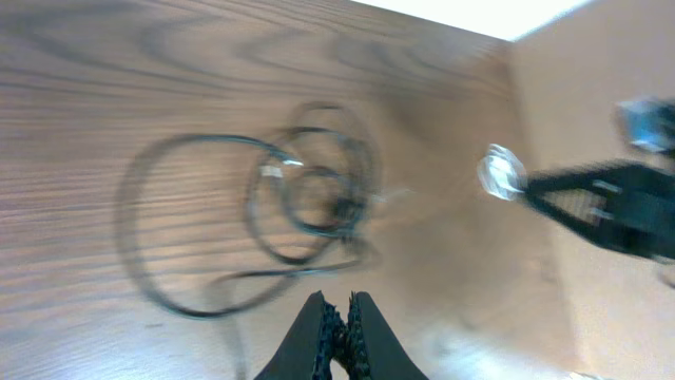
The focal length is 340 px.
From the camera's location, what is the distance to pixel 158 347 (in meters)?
0.304

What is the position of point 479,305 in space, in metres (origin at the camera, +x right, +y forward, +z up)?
(0.244, 0.597, -0.202)

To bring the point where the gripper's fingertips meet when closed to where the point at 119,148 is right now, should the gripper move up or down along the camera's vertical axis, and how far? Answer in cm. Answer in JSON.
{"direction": "up", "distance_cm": 7.2}

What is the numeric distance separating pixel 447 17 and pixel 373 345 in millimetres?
728

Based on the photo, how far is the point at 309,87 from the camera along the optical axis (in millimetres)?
450

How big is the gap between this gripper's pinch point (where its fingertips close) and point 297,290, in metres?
0.314

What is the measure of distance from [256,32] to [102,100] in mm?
193

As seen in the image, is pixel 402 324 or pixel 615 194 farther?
pixel 402 324

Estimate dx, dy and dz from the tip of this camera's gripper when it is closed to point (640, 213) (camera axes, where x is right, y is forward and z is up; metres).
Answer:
(0.206, 0.136, 0.018)

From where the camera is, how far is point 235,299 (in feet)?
1.151

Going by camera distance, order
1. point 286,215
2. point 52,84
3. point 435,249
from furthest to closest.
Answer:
point 435,249, point 286,215, point 52,84

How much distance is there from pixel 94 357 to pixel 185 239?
4.55 inches

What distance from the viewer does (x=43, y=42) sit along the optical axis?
0.945ft

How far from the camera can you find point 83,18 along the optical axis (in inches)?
12.15

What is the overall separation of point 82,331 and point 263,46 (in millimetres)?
343

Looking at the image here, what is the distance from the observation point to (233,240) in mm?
359

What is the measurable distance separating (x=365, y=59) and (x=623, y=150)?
1.847 feet

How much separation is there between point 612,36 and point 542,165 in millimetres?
285

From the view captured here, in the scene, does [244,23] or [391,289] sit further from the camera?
[391,289]

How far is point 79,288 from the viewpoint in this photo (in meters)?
0.277

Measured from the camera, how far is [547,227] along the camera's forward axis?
810 mm

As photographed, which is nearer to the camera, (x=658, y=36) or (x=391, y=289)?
(x=391, y=289)

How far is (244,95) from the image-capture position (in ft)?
1.288

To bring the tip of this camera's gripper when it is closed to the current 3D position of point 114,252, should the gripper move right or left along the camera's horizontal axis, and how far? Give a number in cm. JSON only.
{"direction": "left", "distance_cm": 19.5}

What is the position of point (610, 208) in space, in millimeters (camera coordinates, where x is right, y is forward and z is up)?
(193, 242, -13)

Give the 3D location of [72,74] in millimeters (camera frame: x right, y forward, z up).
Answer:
(-235, 297, 102)

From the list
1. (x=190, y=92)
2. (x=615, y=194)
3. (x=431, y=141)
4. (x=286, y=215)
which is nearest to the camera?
(x=615, y=194)
